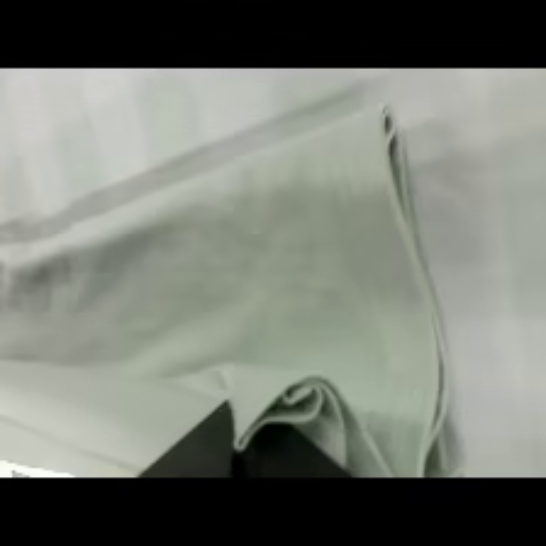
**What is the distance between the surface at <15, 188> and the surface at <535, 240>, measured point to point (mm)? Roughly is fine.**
311 mm

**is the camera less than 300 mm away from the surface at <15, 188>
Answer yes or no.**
no

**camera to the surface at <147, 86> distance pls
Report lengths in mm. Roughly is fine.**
260 mm

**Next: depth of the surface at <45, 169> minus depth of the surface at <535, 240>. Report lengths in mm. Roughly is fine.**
164 mm

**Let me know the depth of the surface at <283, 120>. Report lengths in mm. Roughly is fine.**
219 mm

